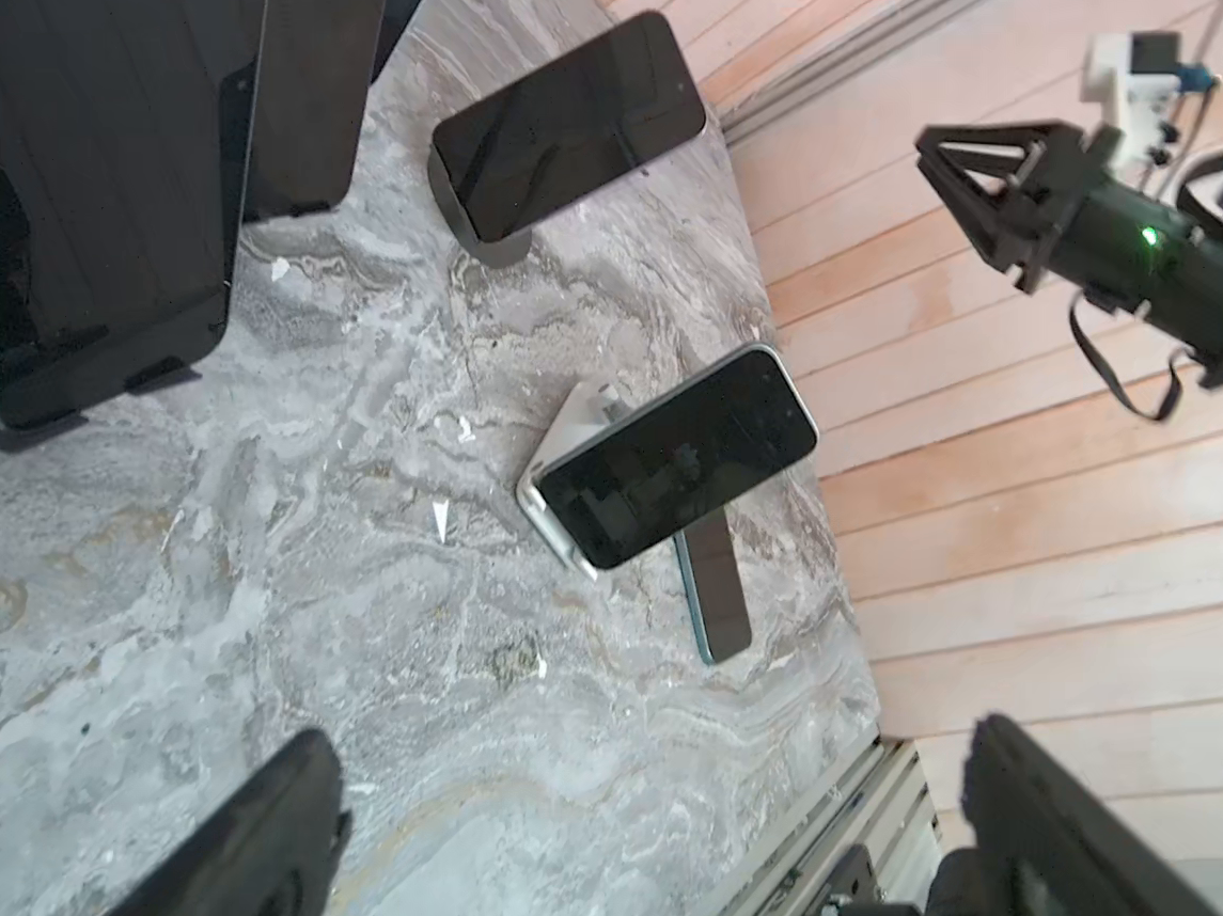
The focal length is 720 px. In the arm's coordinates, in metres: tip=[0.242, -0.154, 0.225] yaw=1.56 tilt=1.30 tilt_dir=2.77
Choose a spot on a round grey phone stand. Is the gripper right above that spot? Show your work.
Round grey phone stand: pixel (484, 254)
Spot straight below the gripper: (15, 869)
Gap right in the picture ≈ 0.111 m
Gap up in the picture ≈ 0.304 m
Picture right, in the arm's axes = (cos(yaw), sin(yaw)) = (cos(1.56), sin(1.56)) = (0.011, 1.000)
Picture up, in the arm's axes = (-sin(yaw), cos(yaw)) = (-1.000, 0.011)
Move = gap right · picture right + gap up · picture up = 0.111 · (0.011, 1.000) + 0.304 · (-1.000, 0.011) = (-0.303, 0.114) m
Target = tip + move = (0.242, -0.154) + (-0.303, 0.114) = (-0.061, -0.040) m
Length of the move = √((-0.303)² + 0.114²) = 0.324 m
Lined up (within 0.02 m)? 0.324 ≥ 0.02, so no
